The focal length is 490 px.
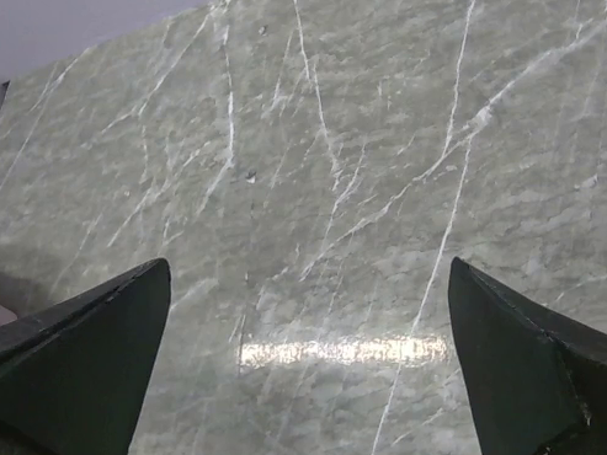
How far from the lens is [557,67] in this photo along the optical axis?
1.298 feet

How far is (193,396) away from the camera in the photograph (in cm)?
44.8

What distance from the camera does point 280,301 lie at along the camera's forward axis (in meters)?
0.440

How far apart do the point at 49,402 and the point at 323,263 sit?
13.78 inches

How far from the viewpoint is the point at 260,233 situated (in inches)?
18.75

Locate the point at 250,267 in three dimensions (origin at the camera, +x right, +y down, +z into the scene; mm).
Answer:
(-50, 38, 468)

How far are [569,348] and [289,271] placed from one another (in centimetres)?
37.1

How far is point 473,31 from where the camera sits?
1.458 feet

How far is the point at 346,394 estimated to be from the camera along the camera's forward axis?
385 mm

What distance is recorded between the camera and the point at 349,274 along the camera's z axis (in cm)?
41.9

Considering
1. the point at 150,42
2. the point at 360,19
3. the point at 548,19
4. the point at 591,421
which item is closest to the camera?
the point at 591,421

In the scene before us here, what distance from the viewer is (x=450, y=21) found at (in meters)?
0.460

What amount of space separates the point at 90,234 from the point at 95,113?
18.8 centimetres

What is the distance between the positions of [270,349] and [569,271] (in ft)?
0.817

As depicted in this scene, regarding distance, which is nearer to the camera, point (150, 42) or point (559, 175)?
point (559, 175)

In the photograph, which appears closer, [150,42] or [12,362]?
[12,362]

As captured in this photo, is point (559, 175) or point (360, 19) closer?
point (559, 175)

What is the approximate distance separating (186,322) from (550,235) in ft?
1.101

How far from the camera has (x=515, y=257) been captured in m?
0.361

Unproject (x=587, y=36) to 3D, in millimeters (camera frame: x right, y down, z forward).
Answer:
(241, -162, 393)

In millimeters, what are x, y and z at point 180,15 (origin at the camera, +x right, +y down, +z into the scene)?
(-170, -294, 666)

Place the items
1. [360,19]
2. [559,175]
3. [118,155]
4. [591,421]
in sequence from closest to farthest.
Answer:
[591,421] → [559,175] → [360,19] → [118,155]

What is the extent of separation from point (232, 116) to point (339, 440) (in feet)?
1.169
